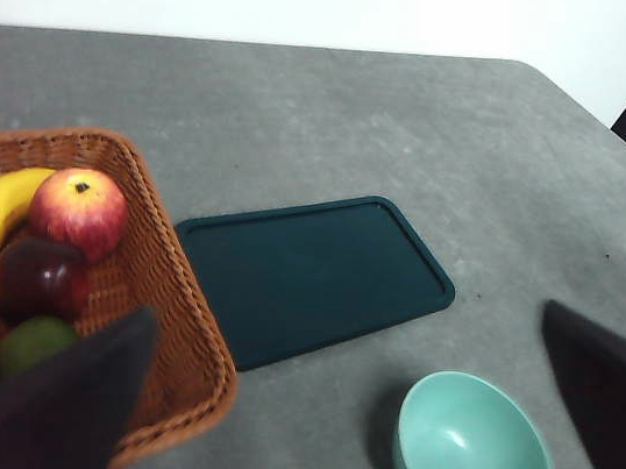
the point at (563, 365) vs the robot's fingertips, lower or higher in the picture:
lower
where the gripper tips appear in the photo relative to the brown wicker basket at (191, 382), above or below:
above
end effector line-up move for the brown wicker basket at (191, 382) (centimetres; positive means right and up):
-11.1, -18.1
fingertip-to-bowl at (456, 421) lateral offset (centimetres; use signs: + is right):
8.7
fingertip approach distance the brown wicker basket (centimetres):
19.1
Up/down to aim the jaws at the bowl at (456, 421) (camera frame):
down
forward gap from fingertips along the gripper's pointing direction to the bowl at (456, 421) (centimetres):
23.9
